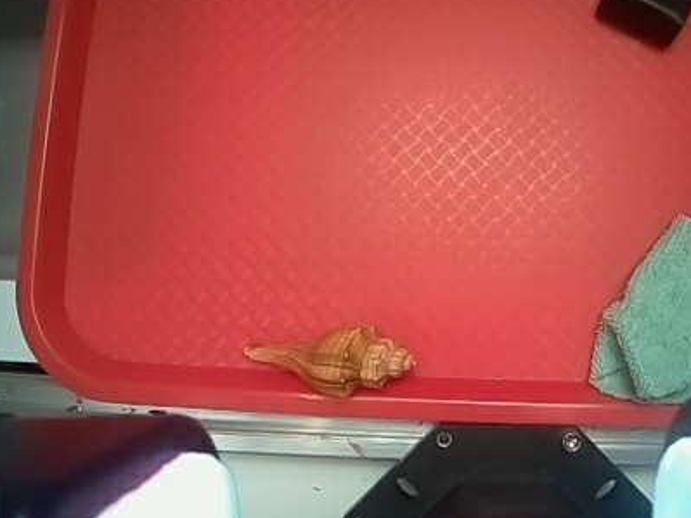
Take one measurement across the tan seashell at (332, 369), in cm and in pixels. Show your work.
Real size ~ 3.0 cm
Edge pixels: (325, 336), (338, 397)
Size in pixels = sqrt((338 - 325)**2 + (397 - 336)**2) = 62 px
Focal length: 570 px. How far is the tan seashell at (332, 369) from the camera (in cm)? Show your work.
Depth = focal length * real size / size in pixels = 570 * 3.0 / 62 = 27.6 cm
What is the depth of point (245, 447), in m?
0.292
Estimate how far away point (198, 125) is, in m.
0.310
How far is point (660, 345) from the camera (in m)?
0.274
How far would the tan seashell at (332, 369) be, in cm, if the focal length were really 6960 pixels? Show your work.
Depth = focal length * real size / size in pixels = 6960 * 3.0 / 62 = 336.8 cm
